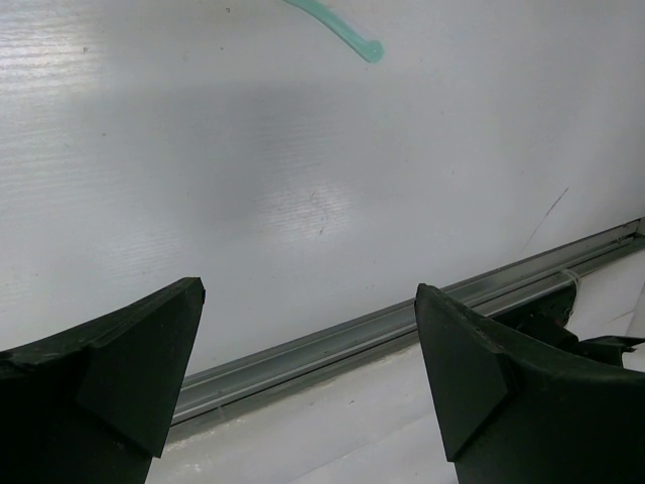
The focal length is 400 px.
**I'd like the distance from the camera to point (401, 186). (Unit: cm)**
36.6 centimetres from the camera.

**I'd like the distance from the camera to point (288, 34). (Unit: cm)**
27.1 centimetres from the camera.

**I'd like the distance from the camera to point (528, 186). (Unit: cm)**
44.6 centimetres from the camera.

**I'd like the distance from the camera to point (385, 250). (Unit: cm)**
39.1 centimetres from the camera.

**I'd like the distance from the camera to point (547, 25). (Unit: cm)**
36.4 centimetres from the camera.

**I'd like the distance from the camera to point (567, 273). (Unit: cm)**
57.6 centimetres from the camera.

